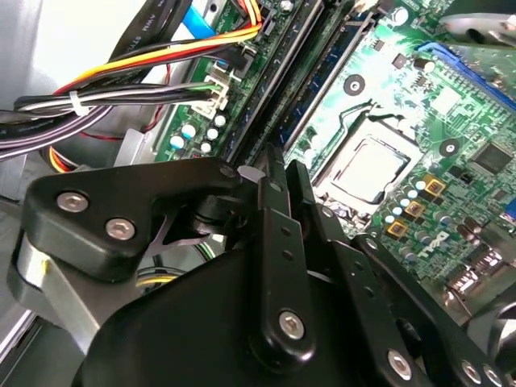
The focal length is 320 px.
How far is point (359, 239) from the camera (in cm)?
12.2
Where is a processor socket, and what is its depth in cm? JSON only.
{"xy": [373, 160], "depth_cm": 19.3}
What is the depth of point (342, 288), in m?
0.09
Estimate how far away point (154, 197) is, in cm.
8.7
